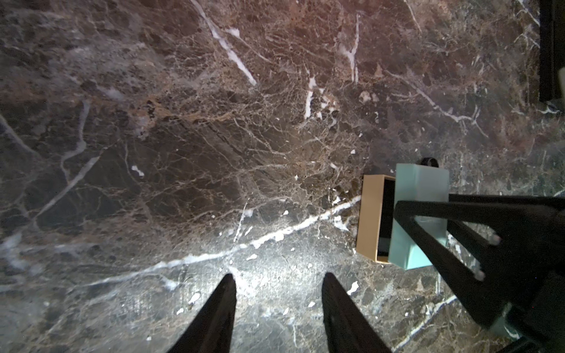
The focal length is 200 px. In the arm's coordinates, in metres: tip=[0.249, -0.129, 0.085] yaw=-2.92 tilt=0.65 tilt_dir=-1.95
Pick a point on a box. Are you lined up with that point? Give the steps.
Box: at (377, 191)
Spot straight below the gripper: (241, 242)
Error right in the image ≈ 0.128 m
Error up in the image ≈ 0.037 m
Image right, in the arm's axes = (cos(yaw), sin(yaw)) = (cos(-2.92), sin(-2.92)) = (-0.976, -0.220)
Image up, in the arm's axes = (-sin(yaw), cos(yaw)) = (0.220, -0.976)
Move = error right × image right + error up × image up = 0.128 × (-0.976, -0.220) + 0.037 × (0.220, -0.976) = (-0.117, -0.064) m
Goal = tip + move = (0.249, -0.129) + (-0.117, -0.064) = (0.132, -0.193) m
Distance to move = √((-0.117)² + (-0.064)²) = 0.133 m
Lined up (within 0.02 m)? 0.133 ≥ 0.02, so no
